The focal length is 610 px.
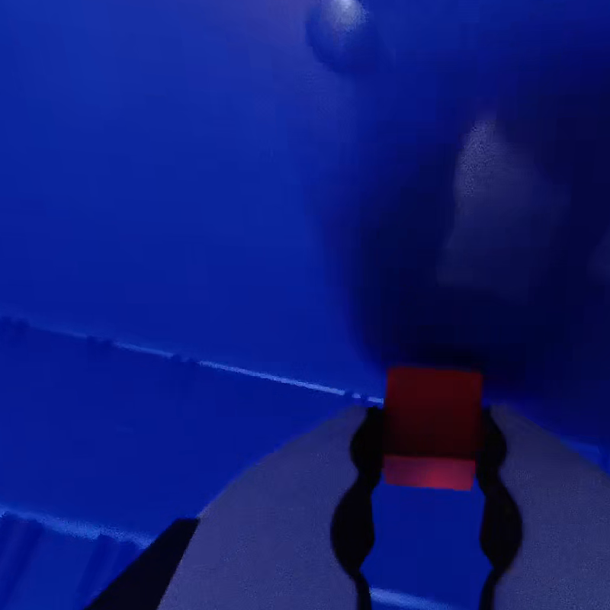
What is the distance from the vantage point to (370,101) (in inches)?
3.82

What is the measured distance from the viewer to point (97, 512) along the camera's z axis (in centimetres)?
15.2

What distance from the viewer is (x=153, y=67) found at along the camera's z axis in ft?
0.347

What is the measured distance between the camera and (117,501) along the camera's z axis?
15.2 centimetres

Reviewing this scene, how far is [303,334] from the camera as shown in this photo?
0.147m

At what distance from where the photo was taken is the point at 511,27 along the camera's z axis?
3.25 inches
